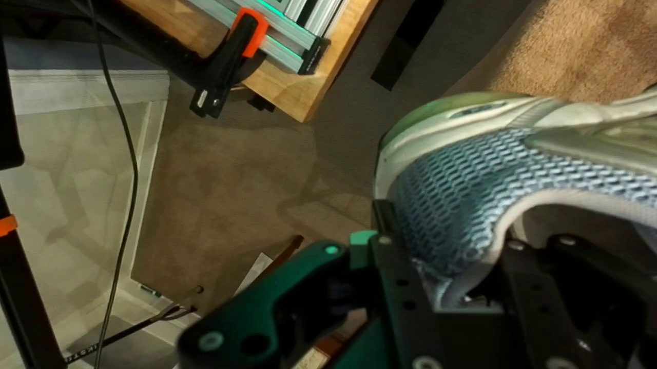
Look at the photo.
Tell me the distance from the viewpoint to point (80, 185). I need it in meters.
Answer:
1.25
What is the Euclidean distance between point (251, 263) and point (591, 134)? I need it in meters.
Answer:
1.50
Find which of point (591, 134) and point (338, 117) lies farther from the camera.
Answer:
point (338, 117)
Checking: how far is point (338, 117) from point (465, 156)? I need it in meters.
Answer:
1.12
